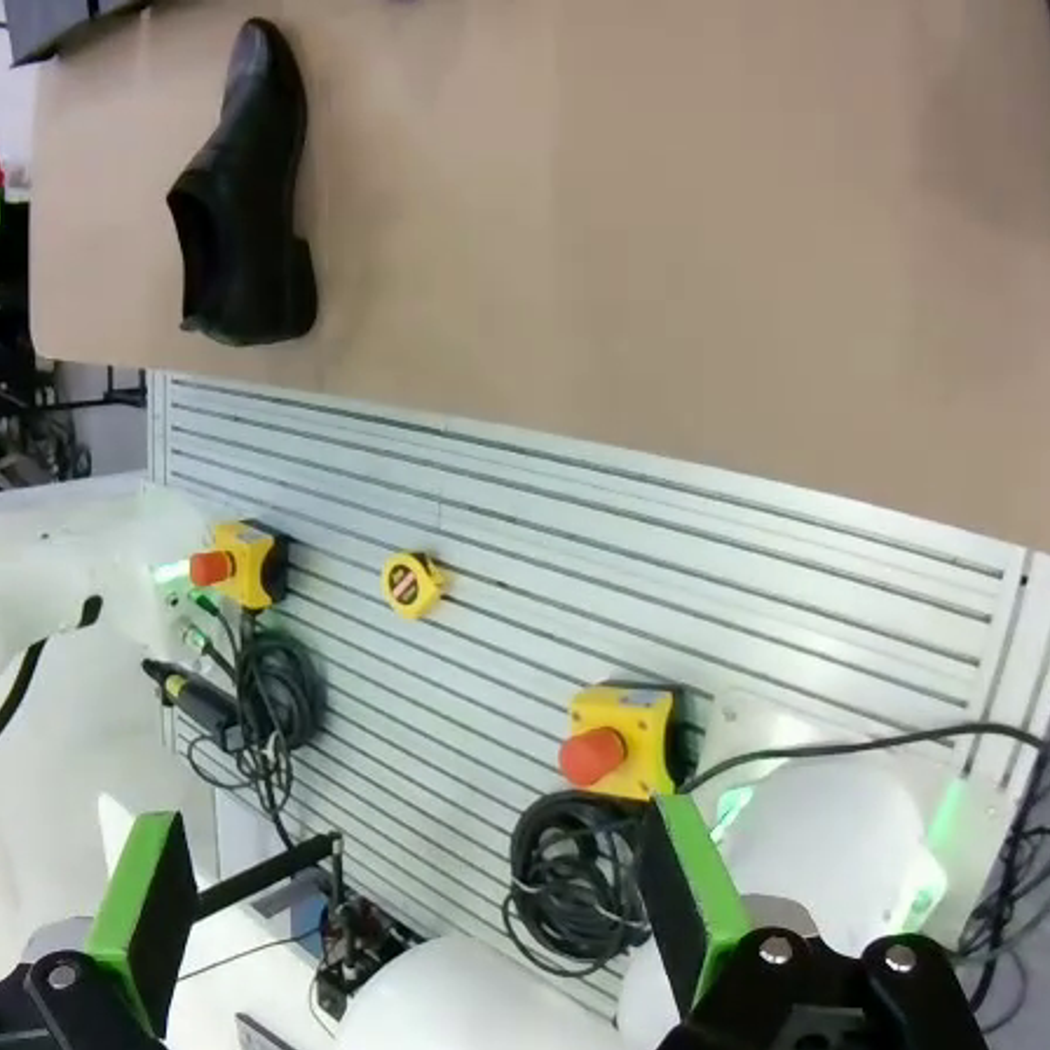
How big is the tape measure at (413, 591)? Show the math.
Real size ~ 5.9 cm
Opposite edges: (413, 554), (413, 617)
Size in pixels = 617 - 554 = 63 px
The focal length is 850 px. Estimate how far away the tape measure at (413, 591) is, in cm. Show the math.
Distance from the camera = focal length * real size / size in pixels = 850 * 5.9 / 63 = 79.6 cm
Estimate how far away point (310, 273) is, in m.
0.618
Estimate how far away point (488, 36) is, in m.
0.467
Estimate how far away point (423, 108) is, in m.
0.516
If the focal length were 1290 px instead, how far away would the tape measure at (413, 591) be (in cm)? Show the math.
Distance from the camera = focal length * real size / size in pixels = 1290 * 5.9 / 63 = 120.8 cm
